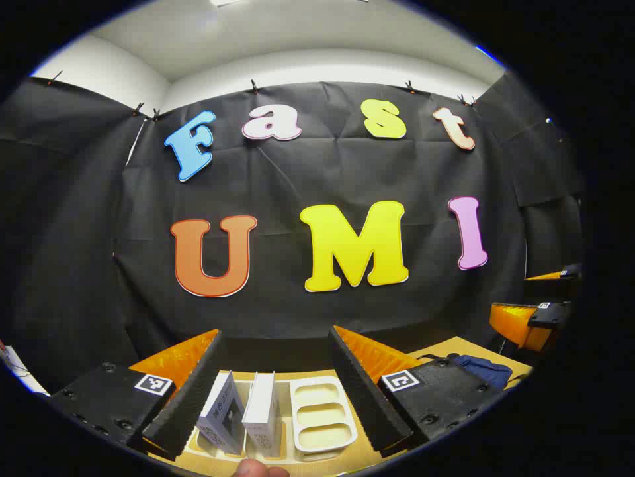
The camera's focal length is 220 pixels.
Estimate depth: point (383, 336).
The depth is 24.5 inches.
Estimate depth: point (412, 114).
The depth is 30.8 inches.
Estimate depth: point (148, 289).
The depth is 21.5 inches.
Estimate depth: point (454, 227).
The depth is 25.8 inches.
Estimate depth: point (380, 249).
The depth is 25.7 inches.
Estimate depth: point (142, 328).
The depth is 20.6 inches.
